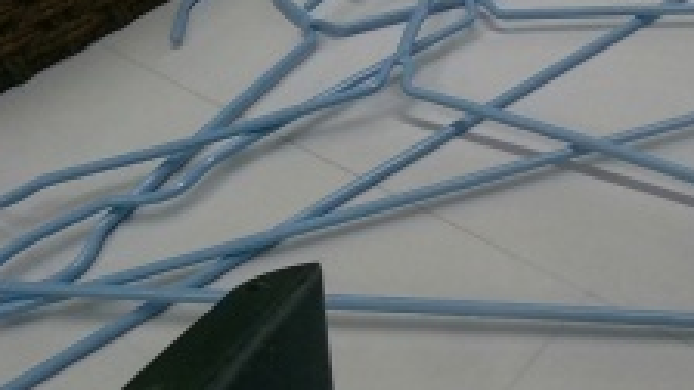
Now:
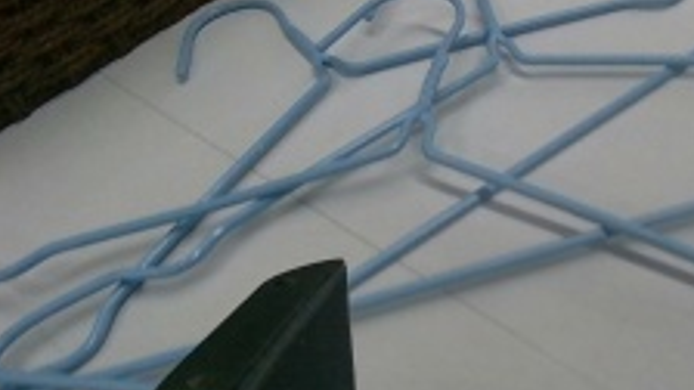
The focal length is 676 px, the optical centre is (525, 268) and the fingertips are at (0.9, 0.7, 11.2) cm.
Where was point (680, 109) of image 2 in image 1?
[648, 51]
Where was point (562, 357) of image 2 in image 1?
[530, 257]
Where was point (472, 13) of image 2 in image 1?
out of view
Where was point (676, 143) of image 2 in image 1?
[644, 78]
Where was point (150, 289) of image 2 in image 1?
[140, 216]
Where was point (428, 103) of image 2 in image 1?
[407, 49]
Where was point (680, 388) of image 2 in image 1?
[643, 279]
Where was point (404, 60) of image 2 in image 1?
[388, 21]
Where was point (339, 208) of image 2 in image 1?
[321, 144]
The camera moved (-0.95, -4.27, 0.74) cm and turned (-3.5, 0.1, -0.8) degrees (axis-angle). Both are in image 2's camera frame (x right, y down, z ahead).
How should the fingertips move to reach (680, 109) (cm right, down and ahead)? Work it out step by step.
Match in image 1: (648, 51)
Lens distortion: small
Without the rotation = (648, 51) rotated by (3.5, -0.1, 0.8) degrees = (653, 6)
Shift in y = 6 − 109 = -103 px
Pixels from centre = 6 − 268 = -262 px
Depth = (focal length × move down − pixels from centre × move ahead) ÷ shift = (676 × (-4.27) − (-262) × 0.74) ÷ (-103) = (-2886.52 − (-193.88)) ÷ (-103) = -2692.64 ÷ (-103) = 26.1 cm
Right of the camera = (x − centre x) × depth ÷ focal length = (680 − 525) × 26.1 ÷ 676 = 6.0 cm
Down from the camera = (y − centre y) × depth ÷ focal length = (109 − 268) × 26.1 ÷ 676 = -6.1 cm
Offset = (right, down, depth) − fingertips = (6.0, -6.1, 26.1) − (0.9, 0.7, 11.2) = (5.1, -6.8, 14.9) cm
Between the fingers? no
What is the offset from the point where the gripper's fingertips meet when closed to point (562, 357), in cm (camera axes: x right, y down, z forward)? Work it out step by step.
Match in image 1: (530, 257)
Lens distortion: small
Without the rotation = (530, 257) rotated by (3.5, -0.1, 0.8) degrees = (529, 216)
Shift in y = 216 − 357 = -141 px
Pixels from centre = 216 − 268 = -52 px
Depth = (focal length × move down − pixels from centre × move ahead) ÷ shift = (676 × (-4.27) − (-52) × 0.74) ÷ (-141) = (-2886.52 − (-38.48)) ÷ (-141) = -2848.04 ÷ (-141) = 20.2 cm
Right of the camera = (x − centre x) × depth ÷ focal length = (562 − 525) × 20.2 ÷ 676 = 1.1 cm
Down from the camera = (y − centre y) × depth ÷ focal length = (357 − 268) × 20.2 ÷ 676 = 2.7 cm
Offset = (right, down, depth) − fingertips = (1.1, 2.7, 20.2) − (0.9, 0.7, 11.2) = (0.2, 2.0, 9.0) cm
Between the fingers? no
